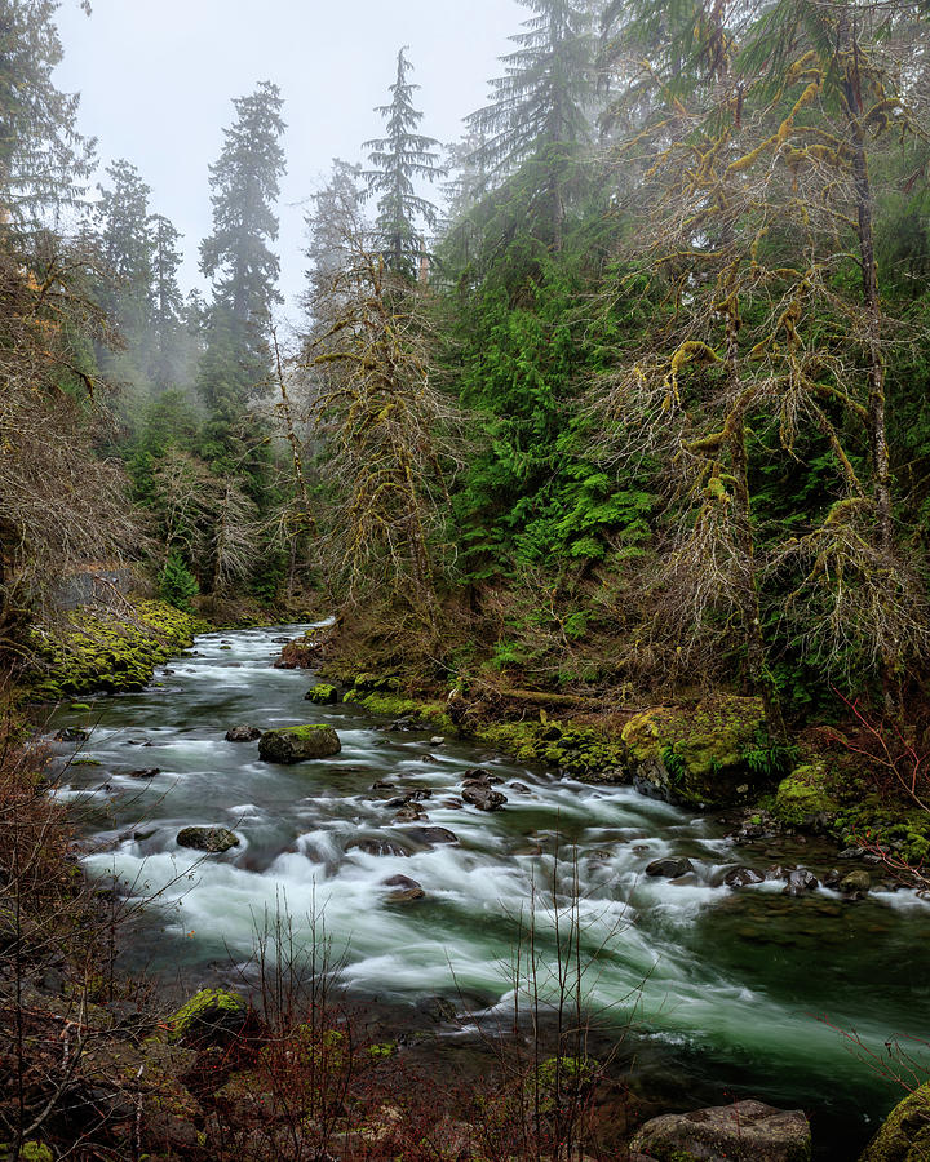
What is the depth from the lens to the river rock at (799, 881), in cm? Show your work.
Edge pixels: (786, 882), (818, 882)
True size parallel to the image plane ≈ 31.1 cm
Size in the image = 818 - 786 = 32 px
Focal length ≈ 660 px
Distance = focal length × true size / size in the image = 660 × 31.1 / 32 = 641.4 cm
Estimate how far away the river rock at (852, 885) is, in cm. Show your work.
Edge pixels: (838, 885), (871, 885)
True size parallel to the image plane ≈ 30.9 cm
Size in the image = 871 - 838 = 33 px
Distance = focal length × true size / size in the image = 660 × 30.9 / 33 = 618.0 cm
